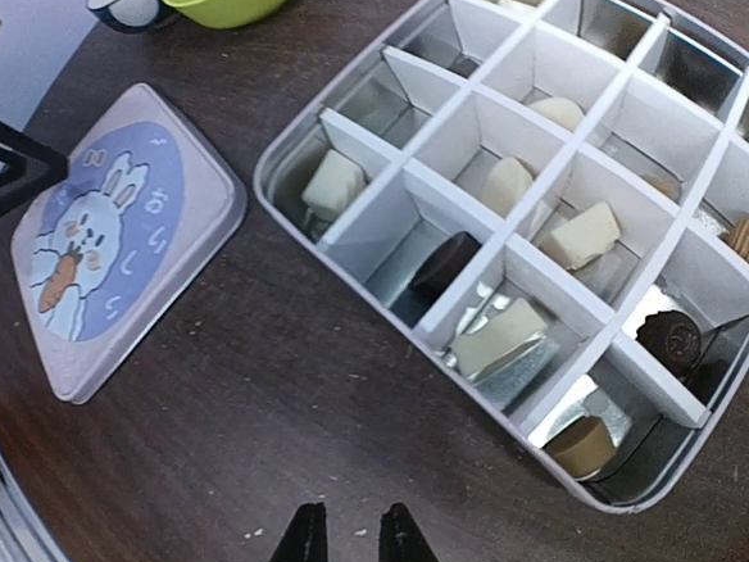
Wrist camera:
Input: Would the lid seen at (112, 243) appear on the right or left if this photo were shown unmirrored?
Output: Left.
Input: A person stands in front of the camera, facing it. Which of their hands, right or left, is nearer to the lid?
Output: Right.
